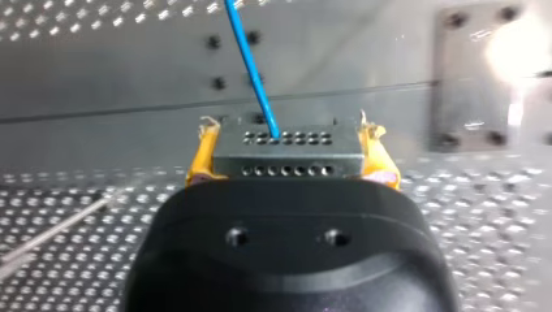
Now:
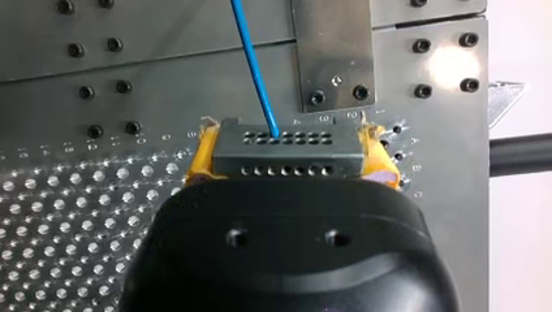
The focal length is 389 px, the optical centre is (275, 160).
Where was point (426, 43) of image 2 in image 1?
out of view
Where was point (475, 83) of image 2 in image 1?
out of view
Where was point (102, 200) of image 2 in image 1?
hidden
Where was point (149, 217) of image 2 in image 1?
hidden
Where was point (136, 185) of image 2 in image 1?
hidden
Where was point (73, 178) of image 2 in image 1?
hidden
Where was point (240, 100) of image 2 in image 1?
hidden
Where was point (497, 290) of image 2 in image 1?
out of view
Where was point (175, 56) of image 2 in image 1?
[311, 93]
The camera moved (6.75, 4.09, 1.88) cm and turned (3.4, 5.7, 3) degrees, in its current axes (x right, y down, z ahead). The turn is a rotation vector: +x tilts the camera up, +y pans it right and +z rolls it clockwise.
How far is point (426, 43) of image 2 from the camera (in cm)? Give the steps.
Match in image 1: out of view, so can't triangulate
Depth by eye ≈ 26.3 cm
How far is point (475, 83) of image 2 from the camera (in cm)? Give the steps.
Match in image 1: out of view, so can't triangulate
Depth by eye ≈ 26.5 cm
